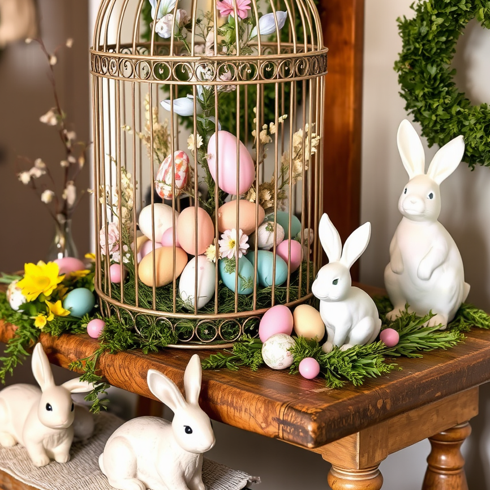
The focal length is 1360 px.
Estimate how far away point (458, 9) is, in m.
1.456
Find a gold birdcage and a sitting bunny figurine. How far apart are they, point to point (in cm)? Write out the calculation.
Gold birdcage: at (208, 131), depth ≈ 139.1 cm
Sitting bunny figurine: at (424, 235), depth ≈ 138.2 cm
Difference across the image ≈ 24.4 cm
Depth difference = 139.1 - 138.2 = 0.9 cm
Total distance = √(difference across the image² + depth difference²) = √(24.4² + 0.9²) = 24.4 cm
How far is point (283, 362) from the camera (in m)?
1.295
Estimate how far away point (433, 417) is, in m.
1.375
